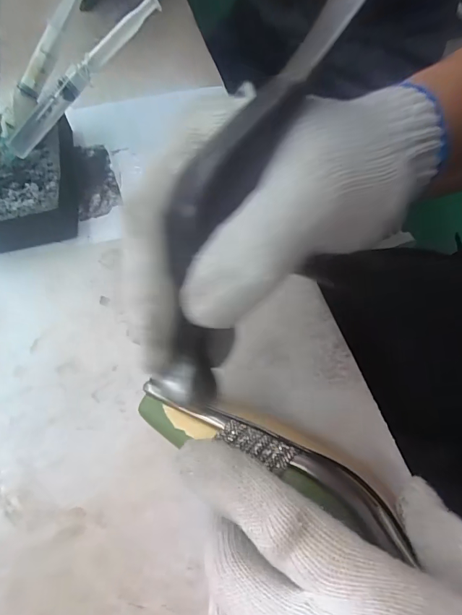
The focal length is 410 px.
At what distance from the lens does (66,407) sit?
0.26 m

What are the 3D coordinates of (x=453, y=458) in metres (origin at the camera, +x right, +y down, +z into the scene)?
(0.205, 0.142, 0.377)

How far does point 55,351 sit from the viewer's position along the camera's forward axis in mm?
281

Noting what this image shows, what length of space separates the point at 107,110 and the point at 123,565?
39.4cm

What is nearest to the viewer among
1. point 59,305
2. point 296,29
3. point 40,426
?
point 40,426

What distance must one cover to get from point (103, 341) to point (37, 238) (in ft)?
0.36

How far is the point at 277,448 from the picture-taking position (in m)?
0.17

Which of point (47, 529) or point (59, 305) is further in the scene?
point (59, 305)

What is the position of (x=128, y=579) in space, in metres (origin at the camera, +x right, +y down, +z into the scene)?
(-0.057, 0.150, 0.211)

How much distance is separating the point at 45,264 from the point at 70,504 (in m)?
0.18

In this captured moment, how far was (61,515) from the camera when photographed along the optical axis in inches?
9.02

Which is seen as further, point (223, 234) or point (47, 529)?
point (47, 529)

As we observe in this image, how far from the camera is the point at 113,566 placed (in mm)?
215

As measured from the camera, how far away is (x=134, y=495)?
234 mm

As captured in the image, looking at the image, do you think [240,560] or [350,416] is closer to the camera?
[240,560]

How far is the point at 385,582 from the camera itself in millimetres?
123

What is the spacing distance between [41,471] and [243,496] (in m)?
0.16

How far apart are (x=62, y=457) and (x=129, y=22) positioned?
309mm

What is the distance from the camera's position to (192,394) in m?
0.18

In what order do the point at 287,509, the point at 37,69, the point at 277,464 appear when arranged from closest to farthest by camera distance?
1. the point at 287,509
2. the point at 277,464
3. the point at 37,69

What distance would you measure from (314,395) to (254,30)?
2.397ft

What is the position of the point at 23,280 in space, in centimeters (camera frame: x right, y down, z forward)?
(-16.1, -1.9, 31.5)

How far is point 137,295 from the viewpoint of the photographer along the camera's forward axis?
6.19 inches
